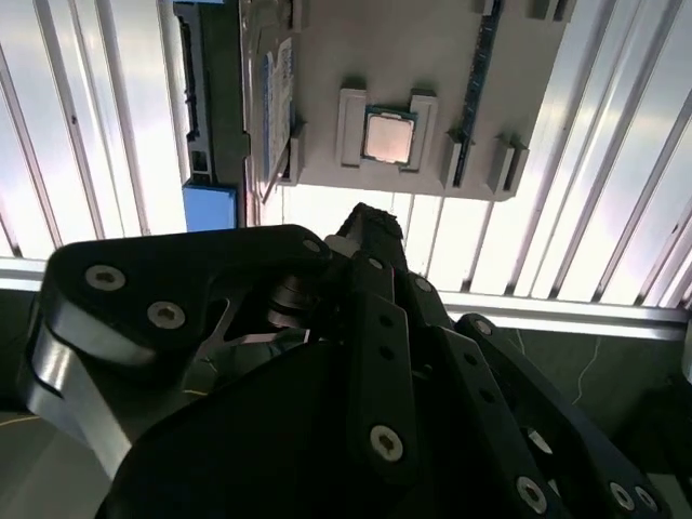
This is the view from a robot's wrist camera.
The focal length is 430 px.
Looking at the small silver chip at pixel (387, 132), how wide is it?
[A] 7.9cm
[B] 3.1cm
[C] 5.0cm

[B]

